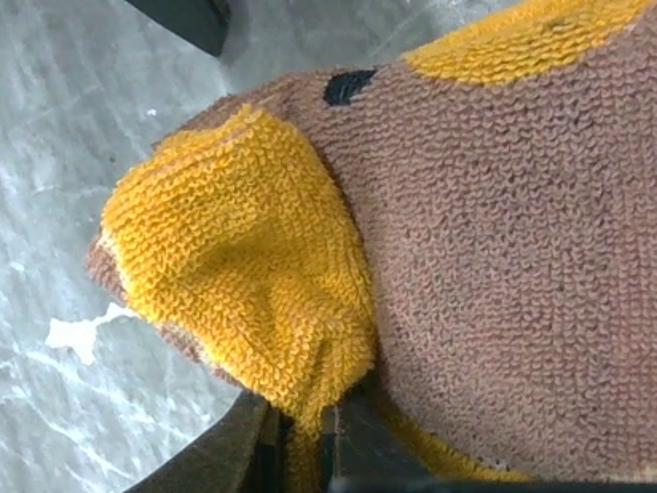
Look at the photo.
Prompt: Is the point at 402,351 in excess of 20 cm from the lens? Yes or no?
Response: no

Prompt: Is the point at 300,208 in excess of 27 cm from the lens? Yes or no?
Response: no

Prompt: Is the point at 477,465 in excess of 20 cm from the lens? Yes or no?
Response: no

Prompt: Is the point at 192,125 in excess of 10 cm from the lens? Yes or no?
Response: yes

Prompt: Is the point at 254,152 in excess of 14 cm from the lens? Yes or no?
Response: no

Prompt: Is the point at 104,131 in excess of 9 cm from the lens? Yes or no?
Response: yes

